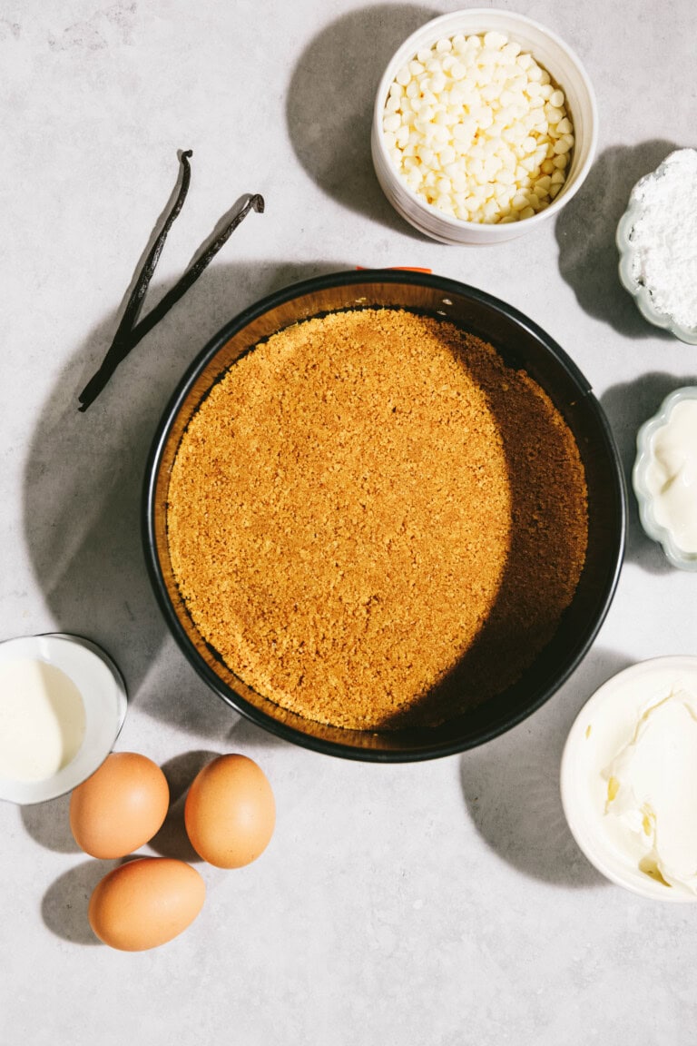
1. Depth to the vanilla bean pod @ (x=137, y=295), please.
roughly 43.5cm
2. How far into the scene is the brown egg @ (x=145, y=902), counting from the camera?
roughly 42.1cm
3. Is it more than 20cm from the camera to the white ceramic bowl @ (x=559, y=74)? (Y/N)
Y
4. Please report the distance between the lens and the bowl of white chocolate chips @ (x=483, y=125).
roughly 42.7cm
